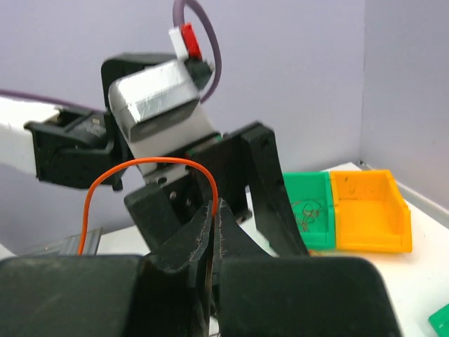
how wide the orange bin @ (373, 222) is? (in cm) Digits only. 12.0
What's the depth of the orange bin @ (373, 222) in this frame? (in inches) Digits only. 22.0
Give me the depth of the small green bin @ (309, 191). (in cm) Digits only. 63.2
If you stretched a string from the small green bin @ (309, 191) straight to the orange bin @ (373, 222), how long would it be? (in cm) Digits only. 14.4
